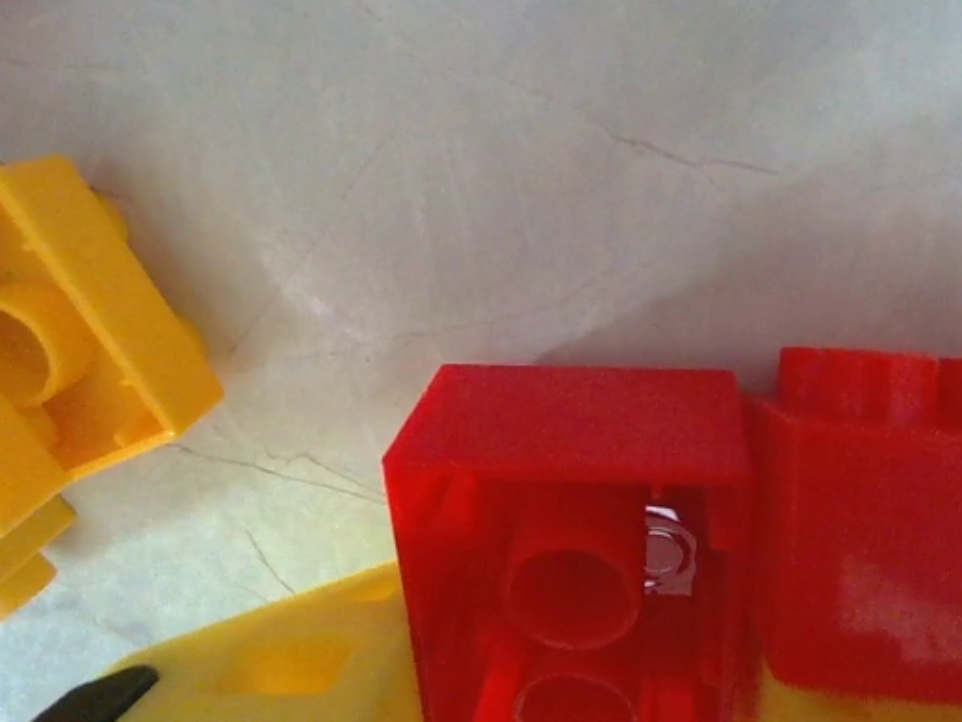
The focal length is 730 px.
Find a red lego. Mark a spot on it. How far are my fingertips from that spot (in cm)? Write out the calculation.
Where the fingertips would meet: pixel (584, 589), depth ≈ 9.3 cm
Red lego: pixel (571, 515), depth ≈ 7.0 cm
Forward = object depth - fingertip depth = 7.0 - 9.3 = -2.3 cm
Right of the fingertips ≈ -0.2 cm
Down from the fingertips ≈ -1.6 cm
Distance = √(forward² + right² + down²) = √((-2.3)² + (-0.2)² + (-1.6)²) = 2.8 cm
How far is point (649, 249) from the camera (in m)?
0.078
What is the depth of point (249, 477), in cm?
9.7
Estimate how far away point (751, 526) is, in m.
0.062
